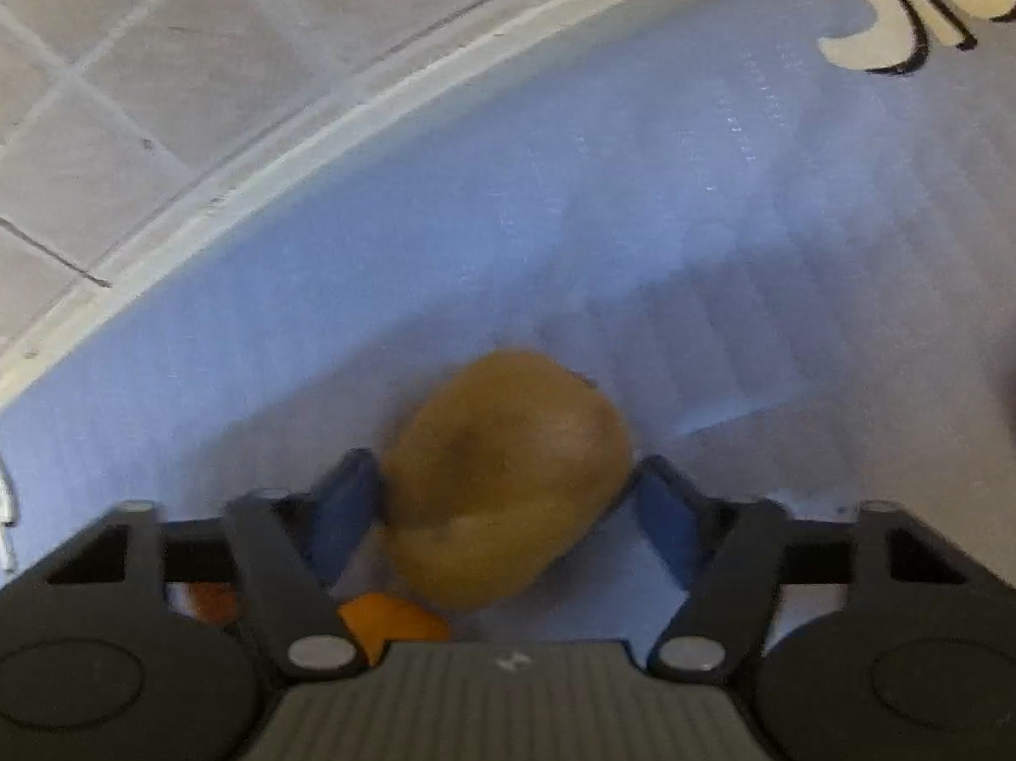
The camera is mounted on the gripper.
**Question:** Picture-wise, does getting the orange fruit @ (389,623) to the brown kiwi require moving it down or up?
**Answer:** up

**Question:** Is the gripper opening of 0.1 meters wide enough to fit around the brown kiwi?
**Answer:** yes

